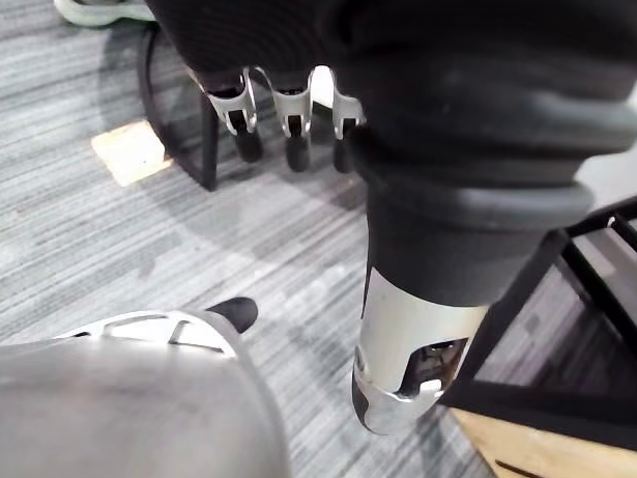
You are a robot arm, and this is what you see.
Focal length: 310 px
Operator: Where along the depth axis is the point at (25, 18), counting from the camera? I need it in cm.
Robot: The camera is 65.3 centimeters from the point at (25, 18).
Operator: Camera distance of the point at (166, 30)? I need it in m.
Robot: It's about 0.084 meters away.
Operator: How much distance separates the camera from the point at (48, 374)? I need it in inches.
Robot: It's about 6.0 inches away.
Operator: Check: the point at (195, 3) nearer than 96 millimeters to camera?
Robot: yes
